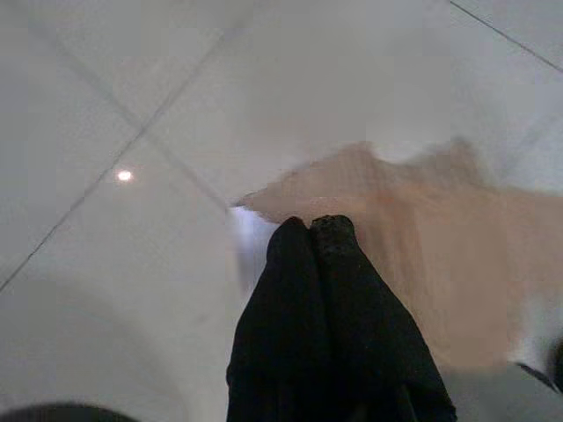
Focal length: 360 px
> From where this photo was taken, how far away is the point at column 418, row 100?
It's roughly 586 mm from the lens.
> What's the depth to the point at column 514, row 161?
About 539 mm.
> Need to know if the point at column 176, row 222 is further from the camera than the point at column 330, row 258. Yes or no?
Yes
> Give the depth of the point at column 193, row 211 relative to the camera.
Its depth is about 646 mm.
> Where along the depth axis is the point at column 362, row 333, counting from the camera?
Estimated at 61 mm.
